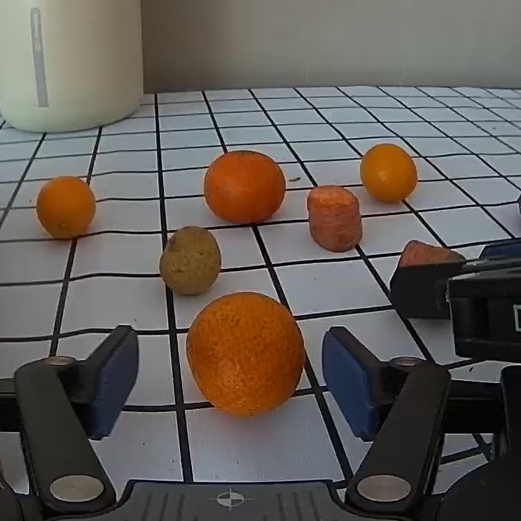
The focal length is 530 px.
Prompt: Which side of the green-brown fruit at pixel (x=190, y=260) is the midpoint between the green-brown fruit at pixel (x=190, y=260) and the cream thermos jug, right or left?
a) left b) right
Response: a

Prompt: An arrow in the image starts at the cream thermos jug and ends at the brownish carrot chunk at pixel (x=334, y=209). Ignoring vertical movement, which way does it point, right or left?
a) right b) left
Response: a

Prompt: Is pulling the small orange at pixel (x=244, y=345) to the left in the photo a way to move it away from the brownish carrot chunk?
a) yes b) no
Response: a

Prompt: In a camera coordinate system whose z axis points into the scene, would the small orange at pixel (x=244, y=345) sit at a higher z than the cream thermos jug?
a) no b) yes
Response: a

